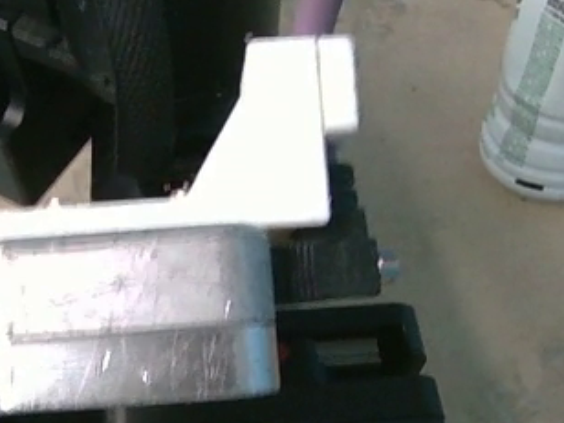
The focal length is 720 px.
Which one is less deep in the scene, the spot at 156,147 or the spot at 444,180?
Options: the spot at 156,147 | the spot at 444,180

the spot at 156,147

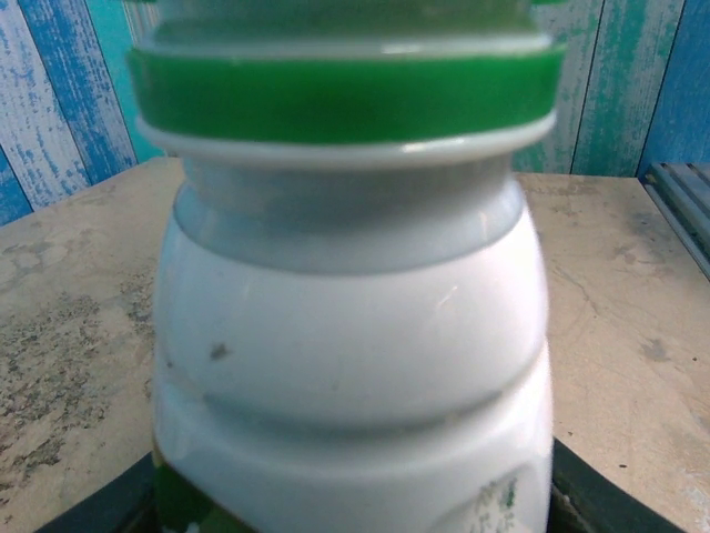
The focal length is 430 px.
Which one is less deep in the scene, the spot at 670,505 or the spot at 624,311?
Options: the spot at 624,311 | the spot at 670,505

the spot at 670,505

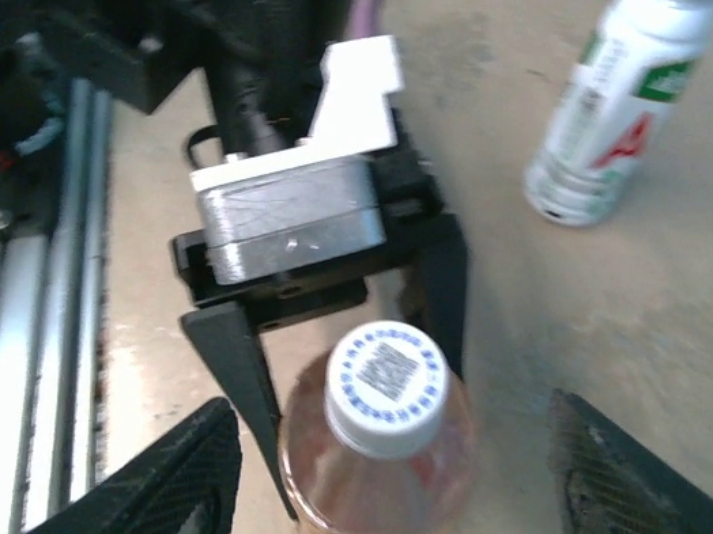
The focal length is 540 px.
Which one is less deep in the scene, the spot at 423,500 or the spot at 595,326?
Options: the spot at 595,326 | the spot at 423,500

the spot at 423,500

